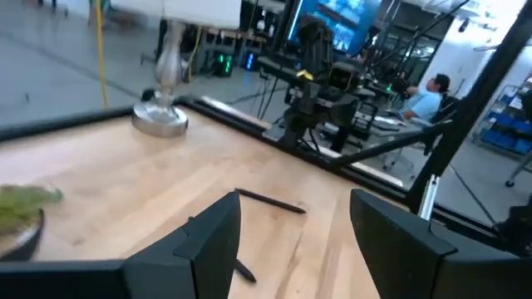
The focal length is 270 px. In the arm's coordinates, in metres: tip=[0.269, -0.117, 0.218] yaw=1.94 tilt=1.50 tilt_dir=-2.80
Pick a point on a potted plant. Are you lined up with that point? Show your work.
Potted plant: pixel (25, 199)
Spot straight below the gripper: below the image
Gap right in the image ≈ -0.200 m
Gap up in the image ≈ 0.123 m
Image right, in the arm's axes = (cos(yaw), sin(yaw)) = (cos(1.94), sin(1.94)) = (-0.361, 0.933)
Image up, in the arm's axes = (-sin(yaw), cos(yaw)) = (-0.933, -0.361)
Move = gap right × image right + gap up × image up = -0.200 × (-0.361, 0.933) + 0.123 × (-0.933, -0.361) = (-0.043, -0.231) m
Target = tip + move = (0.269, -0.117) + (-0.043, -0.231) = (0.226, -0.348) m
Length of the move = √((-0.043)² + (-0.231)²) = 0.235 m
Lined up (within 0.02 m)? 0.235 ≥ 0.02, so no
